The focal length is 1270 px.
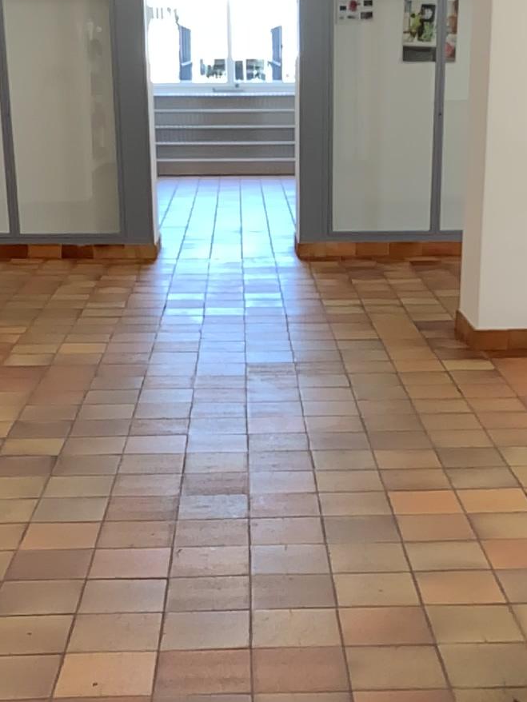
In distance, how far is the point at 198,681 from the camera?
3.26 m

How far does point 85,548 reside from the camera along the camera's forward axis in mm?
4118

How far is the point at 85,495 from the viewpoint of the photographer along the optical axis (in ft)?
15.1

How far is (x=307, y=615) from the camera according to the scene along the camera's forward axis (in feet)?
11.9

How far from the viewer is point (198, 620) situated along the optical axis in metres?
3.61
